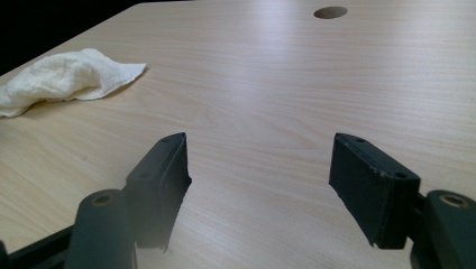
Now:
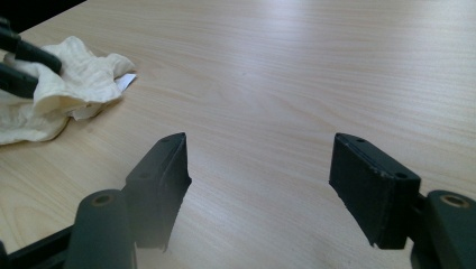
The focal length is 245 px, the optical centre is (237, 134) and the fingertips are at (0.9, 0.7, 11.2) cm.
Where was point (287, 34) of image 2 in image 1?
[271, 57]
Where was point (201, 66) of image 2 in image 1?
[190, 91]
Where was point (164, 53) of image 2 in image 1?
[155, 80]
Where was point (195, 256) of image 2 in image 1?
out of view
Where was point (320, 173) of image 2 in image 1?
[303, 188]
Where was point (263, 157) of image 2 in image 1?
[248, 176]
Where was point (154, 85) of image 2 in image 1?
[145, 112]
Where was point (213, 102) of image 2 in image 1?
[201, 125]
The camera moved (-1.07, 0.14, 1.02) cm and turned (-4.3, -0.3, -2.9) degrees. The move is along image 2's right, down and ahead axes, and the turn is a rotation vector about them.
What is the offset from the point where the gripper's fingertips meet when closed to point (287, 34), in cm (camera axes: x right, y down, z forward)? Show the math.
In image 1: (271, 57)
Lens distortion: small
Without the rotation = (271, 57) rotated by (4.3, 0.3, 2.9) degrees = (278, 38)
Disparity in x = 278 − 287 = -9 px, too small to triangulate
Estimated depth ≈ 29.3 cm
Right of the camera ≈ 6.1 cm
Down from the camera ≈ -12.1 cm
From the fingertips = (right, down, depth) − fingertips = (6.1, -12.1, 29.3) − (0.9, 0.7, 11.2) = (5.2, -12.8, 18.1) cm
Is that point where the fingertips would close? no
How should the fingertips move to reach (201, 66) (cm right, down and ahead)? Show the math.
In image 1: (190, 91)
Lens distortion: small
Without the rotation = (190, 91) rotated by (4.3, 0.3, 2.9) degrees = (193, 69)
Disparity in x = 193 − 201 = -8 px, too small to triangulate
Estimated depth ≈ 27.7 cm
Right of the camera = (x − centre x) × depth ÷ focal length = (201 − 237) × 27.7 ÷ 245 = -4.1 cm
Down from the camera = (y − centre y) × depth ÷ focal length = (66 − 134) × 27.7 ÷ 245 = -7.7 cm
From the fingertips = (right, down, depth) − fingertips = (-4.1, -7.7, 27.7) − (0.9, 0.7, 11.2) = (-5.0, -8.4, 16.5) cm
Is that point where the fingertips would close? no
